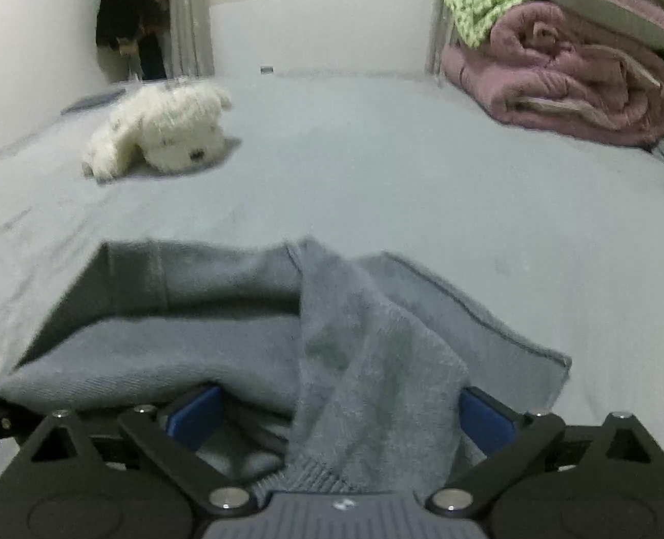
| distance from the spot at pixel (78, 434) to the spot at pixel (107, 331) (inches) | 4.0 |
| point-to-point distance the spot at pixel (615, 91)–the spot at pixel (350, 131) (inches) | 24.6 |
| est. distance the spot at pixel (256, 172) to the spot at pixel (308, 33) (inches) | 80.3 |
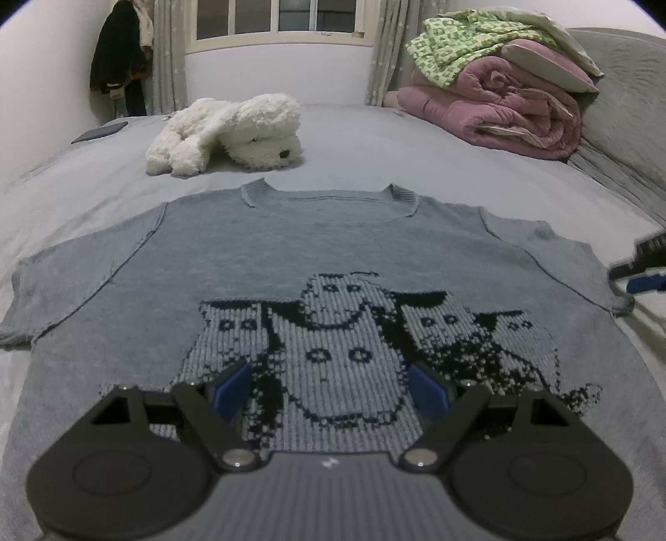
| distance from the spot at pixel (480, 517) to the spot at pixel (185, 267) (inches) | 9.3 |
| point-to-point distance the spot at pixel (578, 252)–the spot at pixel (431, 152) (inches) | 15.5 |
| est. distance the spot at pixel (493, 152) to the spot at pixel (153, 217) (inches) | 30.8 |
